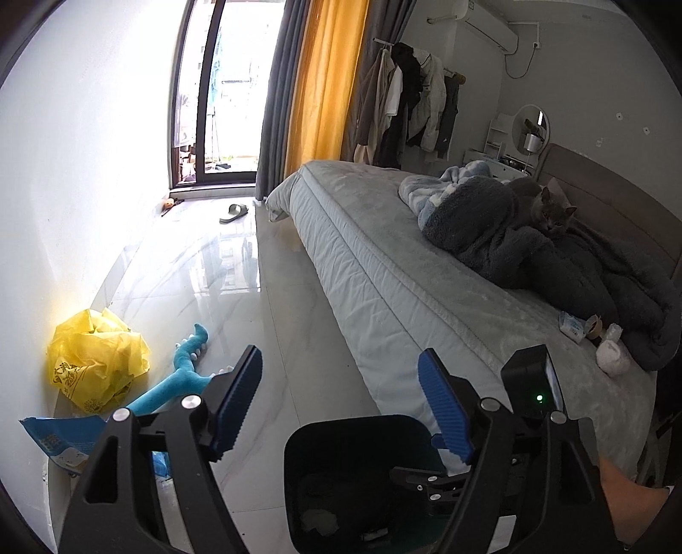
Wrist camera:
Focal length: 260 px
When you look at this picture and think about how far things are from the camera, which would you say is nearer, the surface at (140, 422) or the surface at (541, 143)? -> surface at (140, 422)
When you look at this picture and think about how far things are from the camera, which would you say is nearer, the surface at (189, 182) or the surface at (285, 258)? -> surface at (285, 258)
When you look at this picture and think about how far things are from the camera, which would you say is nearer, the surface at (301, 65) or the surface at (258, 484)? -> surface at (258, 484)
Report the depth value at the surface at (545, 400). [cm] -> 11
Estimate the distance that separates the surface at (285, 258) and the surface at (541, 143). [cm] -> 233
Measure how far the surface at (545, 400) and the surface at (301, 65) are from each other. [cm] -> 193
